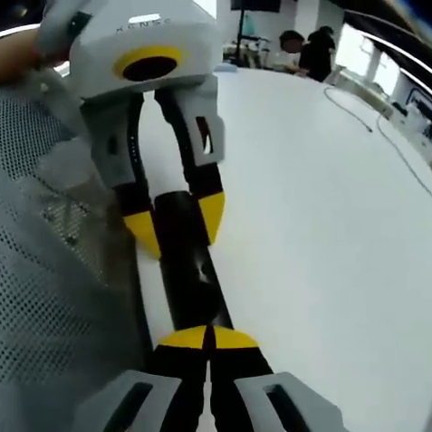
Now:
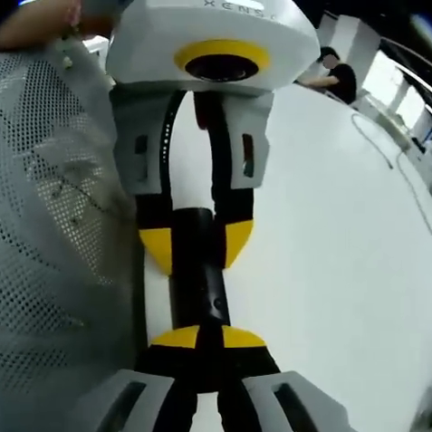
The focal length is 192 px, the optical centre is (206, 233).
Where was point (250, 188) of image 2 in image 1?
[213, 163]
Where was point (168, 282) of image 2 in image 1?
[160, 266]
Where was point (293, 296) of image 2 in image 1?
[284, 262]
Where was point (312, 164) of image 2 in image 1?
[287, 139]
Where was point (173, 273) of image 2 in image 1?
[162, 256]
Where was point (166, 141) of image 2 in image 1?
[132, 138]
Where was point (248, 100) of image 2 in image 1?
[194, 88]
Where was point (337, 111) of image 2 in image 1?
[308, 89]
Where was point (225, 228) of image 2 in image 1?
[199, 204]
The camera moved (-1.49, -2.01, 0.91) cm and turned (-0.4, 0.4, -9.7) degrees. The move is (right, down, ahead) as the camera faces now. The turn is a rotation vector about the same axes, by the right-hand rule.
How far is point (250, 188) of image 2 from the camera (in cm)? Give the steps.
In image 1: (213, 163)
Lens distortion: small
Without the rotation = (213, 163) rotated by (0.4, -0.4, 9.7) degrees = (224, 164)
Disparity in x = 224 - 250 = -26 px
Pixels from centre = 224 - 206 = 18 px
Depth = (focal length * move right - pixels from centre * move ahead) / disparity = (192 * (-1.49) - 18 * 0.91) / (-26) = (-286.08 - 16.38) / (-26) = -302.46 / (-26) = 11.6 cm
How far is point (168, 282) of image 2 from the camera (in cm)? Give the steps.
In image 1: (160, 266)
Lens distortion: small
Without the rotation = (160, 266) rotated by (0.4, -0.4, 9.7) degrees = (154, 256)
Disparity in y = 256 - 282 = -26 px
Pixels from centre = 256 - 233 = 23 px
Depth = (focal length * move down - pixels from centre * move ahead) / disparity = (192 * (-2.01) - 23 * 0.91) / (-26) = (-385.92 - 20.93) / (-26) = -406.85 / (-26) = 15.6 cm
